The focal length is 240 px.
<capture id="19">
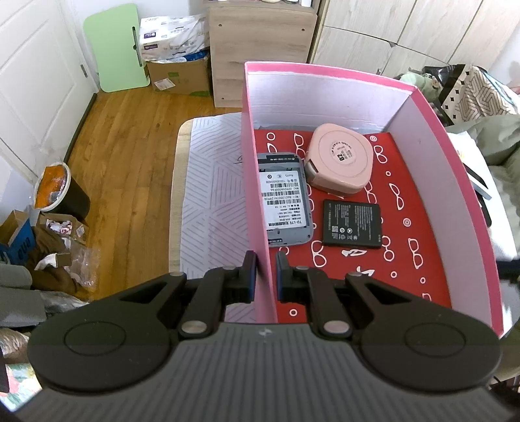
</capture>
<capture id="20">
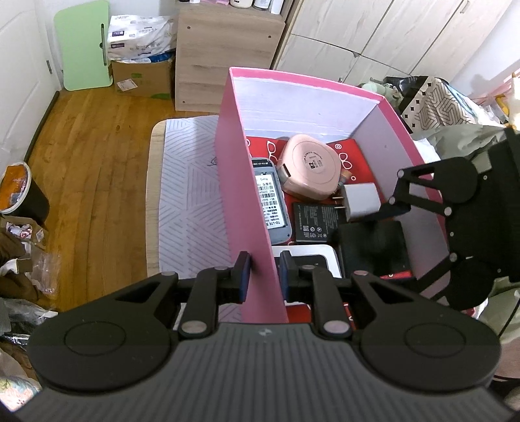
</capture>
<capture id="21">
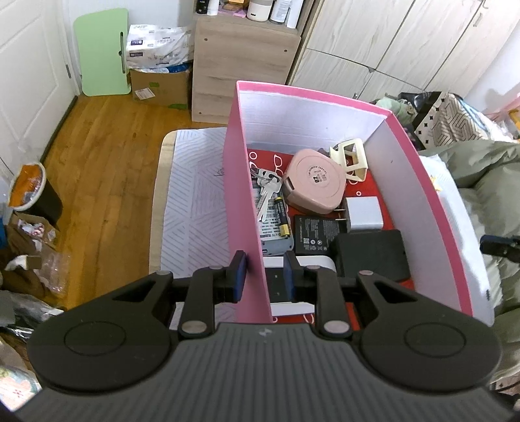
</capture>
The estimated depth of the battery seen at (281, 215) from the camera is 25 cm.
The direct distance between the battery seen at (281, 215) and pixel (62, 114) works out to 152 cm.
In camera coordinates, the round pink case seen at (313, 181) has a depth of 27 cm.
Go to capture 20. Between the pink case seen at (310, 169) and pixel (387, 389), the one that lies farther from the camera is the pink case seen at (310, 169).
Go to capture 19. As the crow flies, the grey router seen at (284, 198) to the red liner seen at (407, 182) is 16 cm.
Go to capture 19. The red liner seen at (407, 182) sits 26 cm from the camera.
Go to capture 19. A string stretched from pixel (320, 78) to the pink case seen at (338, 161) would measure 9 cm.
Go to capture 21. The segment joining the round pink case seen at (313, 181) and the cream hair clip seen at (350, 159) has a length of 8 cm.
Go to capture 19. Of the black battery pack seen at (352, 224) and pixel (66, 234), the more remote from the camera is pixel (66, 234).
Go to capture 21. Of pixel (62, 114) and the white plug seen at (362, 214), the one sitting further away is pixel (62, 114).
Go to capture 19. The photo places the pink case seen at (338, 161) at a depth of 25 cm.
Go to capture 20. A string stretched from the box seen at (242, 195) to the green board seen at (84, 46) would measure 143 cm.
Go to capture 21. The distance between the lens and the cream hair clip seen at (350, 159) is 32 cm.
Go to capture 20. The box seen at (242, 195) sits 17 cm from the camera.
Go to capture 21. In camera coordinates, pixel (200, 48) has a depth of 88 cm.
